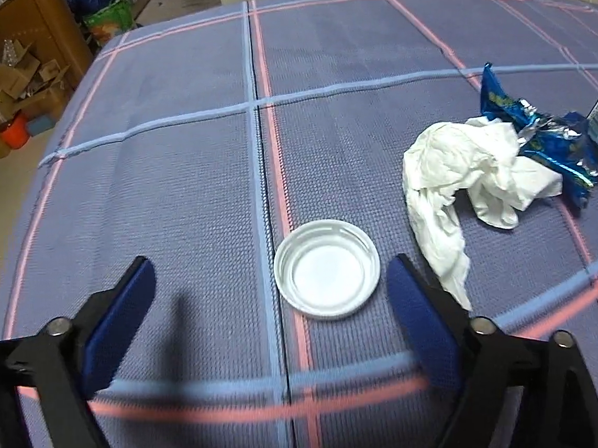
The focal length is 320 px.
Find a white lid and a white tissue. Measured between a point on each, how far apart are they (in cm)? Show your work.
White lid: pixel (328, 260), depth ≈ 11.9 cm
White tissue: pixel (476, 156), depth ≈ 11.0 cm
Gap across the image ≈ 7.2 cm
Depth gap = 11.9 − 11.0 = 0.9 cm
Distance = √(gap across the image² + depth gap²) = √(7.2² + 0.9²) = 7.3 cm
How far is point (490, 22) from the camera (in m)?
0.242
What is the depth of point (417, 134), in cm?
16.4
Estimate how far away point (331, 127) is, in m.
0.177
